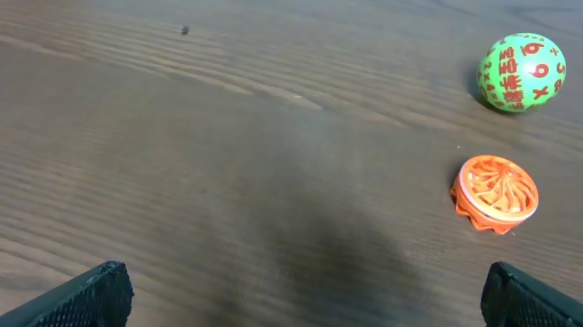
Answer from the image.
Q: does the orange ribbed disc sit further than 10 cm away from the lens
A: yes
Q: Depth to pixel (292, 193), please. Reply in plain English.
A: That's 25.8 cm.
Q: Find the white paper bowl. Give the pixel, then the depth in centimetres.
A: I can't see the white paper bowl here.
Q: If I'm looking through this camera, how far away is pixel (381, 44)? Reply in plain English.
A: The depth is 38.1 cm.
